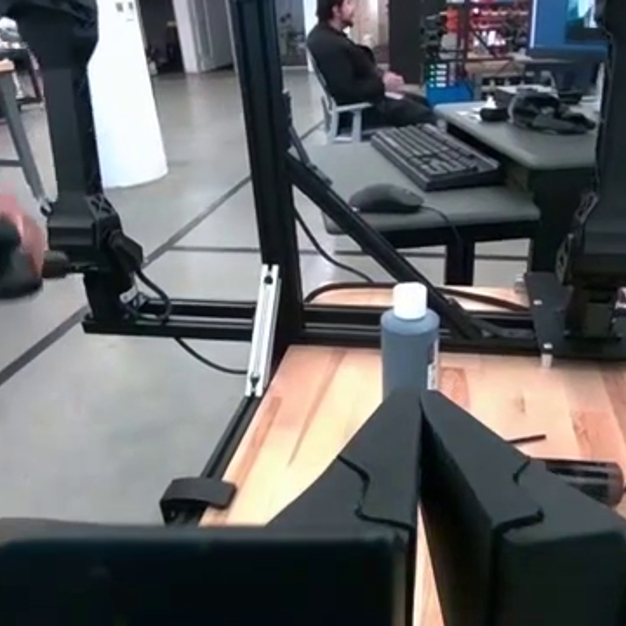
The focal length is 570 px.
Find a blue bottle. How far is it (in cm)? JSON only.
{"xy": [409, 355], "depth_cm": 46.9}
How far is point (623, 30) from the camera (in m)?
0.51
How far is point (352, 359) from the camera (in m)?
0.67
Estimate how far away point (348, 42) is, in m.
3.32
